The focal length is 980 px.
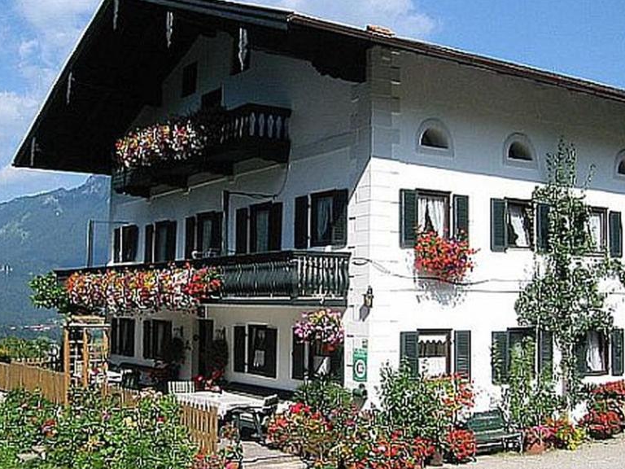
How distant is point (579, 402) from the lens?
2007 cm

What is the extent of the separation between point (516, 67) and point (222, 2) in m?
5.41

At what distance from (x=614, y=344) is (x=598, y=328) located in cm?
74

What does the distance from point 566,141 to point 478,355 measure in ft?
16.7

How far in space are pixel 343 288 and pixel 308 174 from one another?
107 inches

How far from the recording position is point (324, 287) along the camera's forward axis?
17.3m

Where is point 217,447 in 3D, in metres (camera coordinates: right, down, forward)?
(-1.51, 3.39, 15.54)

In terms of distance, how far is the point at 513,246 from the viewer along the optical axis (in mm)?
19522

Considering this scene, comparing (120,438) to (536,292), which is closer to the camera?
(120,438)

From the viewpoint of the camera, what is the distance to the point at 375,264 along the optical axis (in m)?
17.3

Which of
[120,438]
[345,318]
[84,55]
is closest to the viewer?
[120,438]

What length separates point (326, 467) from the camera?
15.6 metres

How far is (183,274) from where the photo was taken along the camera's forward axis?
19805mm

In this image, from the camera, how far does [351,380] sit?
17364 mm

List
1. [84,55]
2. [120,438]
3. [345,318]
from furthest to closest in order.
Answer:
[84,55] → [345,318] → [120,438]

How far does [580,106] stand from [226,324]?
29.9ft

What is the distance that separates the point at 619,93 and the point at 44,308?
15981 mm

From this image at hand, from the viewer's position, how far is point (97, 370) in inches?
914

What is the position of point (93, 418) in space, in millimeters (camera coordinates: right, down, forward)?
(-3481, 2924, 15546)

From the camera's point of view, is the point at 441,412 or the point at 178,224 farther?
the point at 178,224

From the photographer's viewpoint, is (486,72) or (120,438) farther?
(486,72)

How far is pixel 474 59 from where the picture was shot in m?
17.2

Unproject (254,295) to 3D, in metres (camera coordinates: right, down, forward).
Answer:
(-1.07, 1.13, 17.92)
